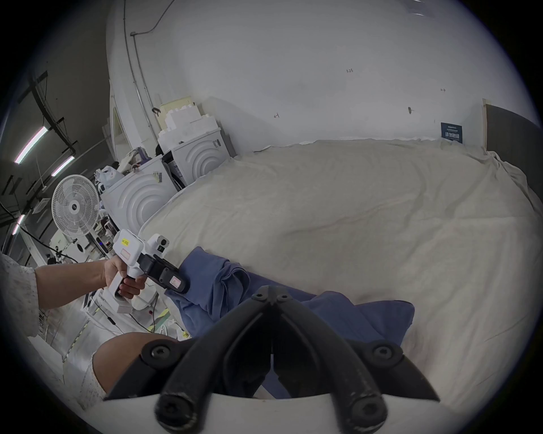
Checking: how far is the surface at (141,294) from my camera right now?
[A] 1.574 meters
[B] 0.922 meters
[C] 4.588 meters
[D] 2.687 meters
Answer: B
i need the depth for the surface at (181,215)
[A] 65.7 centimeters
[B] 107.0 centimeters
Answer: A
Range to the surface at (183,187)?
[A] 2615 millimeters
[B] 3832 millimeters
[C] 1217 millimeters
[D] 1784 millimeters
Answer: C
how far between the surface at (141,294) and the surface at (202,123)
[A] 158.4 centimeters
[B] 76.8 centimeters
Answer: A
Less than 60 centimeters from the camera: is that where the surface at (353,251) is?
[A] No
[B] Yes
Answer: B
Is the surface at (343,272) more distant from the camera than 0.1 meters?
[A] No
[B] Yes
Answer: B
